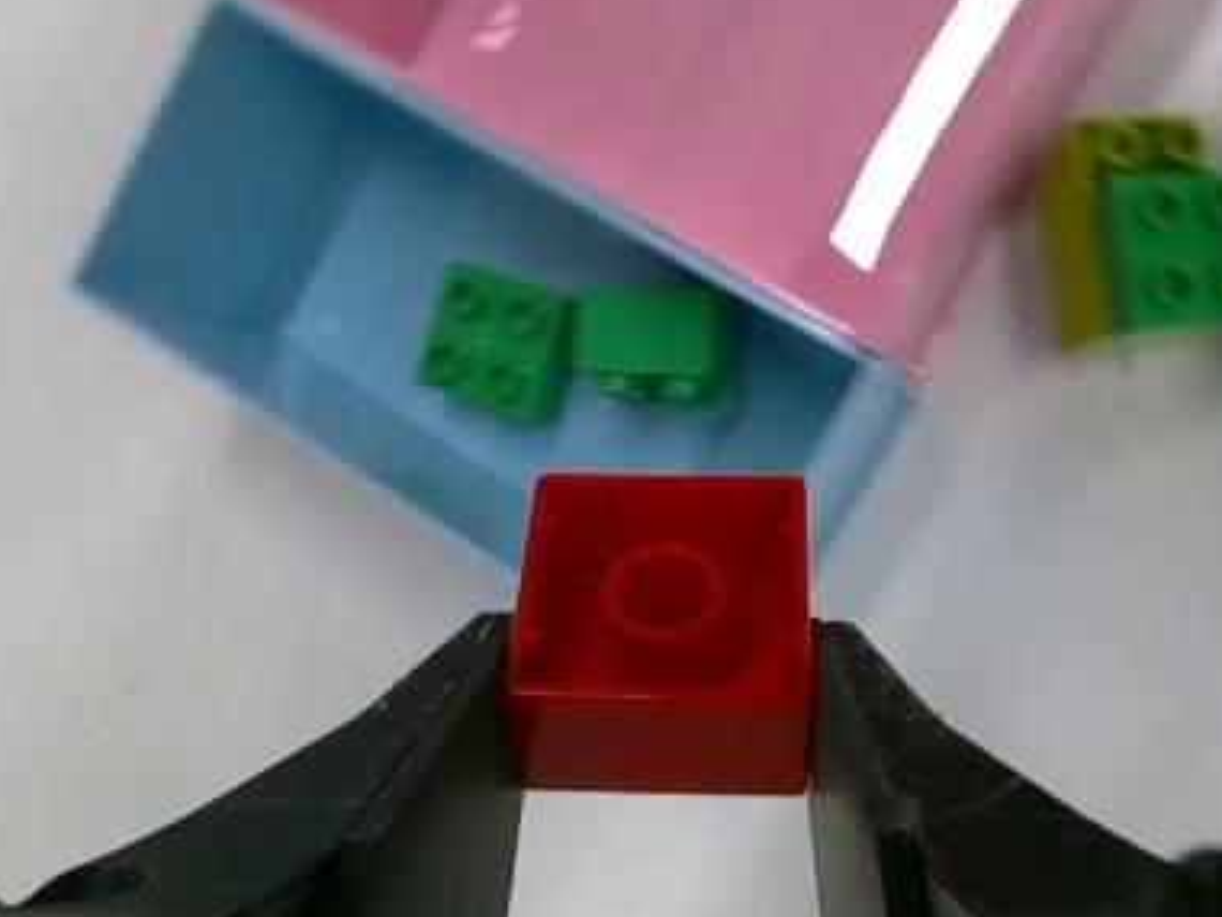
If the robot picked up the red lego at (660, 635) and carried it to the wide pink tray at (799, 56), would that object end up farther from the camera or closer to it than where it started?
Answer: farther
On the screen, which way vertically is the red lego at (660, 635) from the wide pink tray at (799, 56)? Up or down?
Answer: down
Is the width of the red lego at (660, 635) over 2 inches?
Answer: nope
Which side of the image should the wide pink tray at (799, 56) move toward to become horizontally centred?
Answer: left
